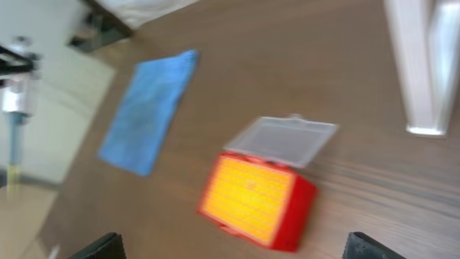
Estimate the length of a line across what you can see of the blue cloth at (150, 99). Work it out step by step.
True span: about 31.4 cm
Opposite edges: (122, 168), (168, 57)
Span in pixels = sqrt((168 - 122)^2 + (168 - 57)^2) = 120 px
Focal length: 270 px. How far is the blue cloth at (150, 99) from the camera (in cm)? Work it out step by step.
Distance = focal length * true span / span in pixels = 270 * 31.4 / 120 = 70.7 cm
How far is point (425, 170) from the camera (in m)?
0.264
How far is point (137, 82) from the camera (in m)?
0.813
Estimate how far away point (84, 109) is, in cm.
155.2
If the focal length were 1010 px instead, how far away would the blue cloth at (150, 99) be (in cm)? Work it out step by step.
Distance = focal length * true span / span in pixels = 1010 * 31.4 / 120 = 264.3 cm
